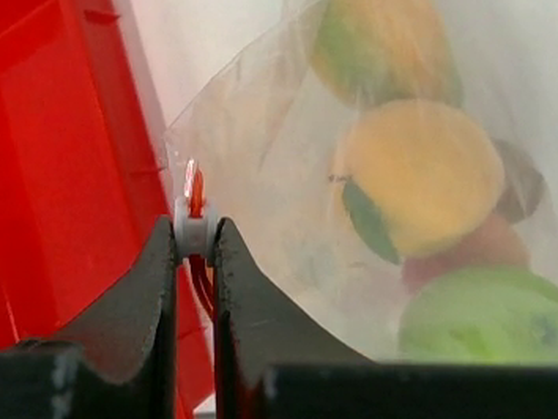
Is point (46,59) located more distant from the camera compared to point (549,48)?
Yes.
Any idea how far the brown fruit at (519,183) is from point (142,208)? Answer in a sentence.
From the brown fruit at (519,183) to point (142,208) it is 11 inches.
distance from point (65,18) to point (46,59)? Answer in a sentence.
Measured in 3D, the distance from point (65,18) to point (46,59) is 4 inches.
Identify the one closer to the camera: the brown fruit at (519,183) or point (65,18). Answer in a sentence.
Between the brown fruit at (519,183) and point (65,18), the one closer to the camera is the brown fruit at (519,183).
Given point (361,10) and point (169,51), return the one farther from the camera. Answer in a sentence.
When point (361,10) and point (169,51) are compared by camera distance, the farther is point (169,51).
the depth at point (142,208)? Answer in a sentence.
The camera sees point (142,208) at a depth of 20 inches.
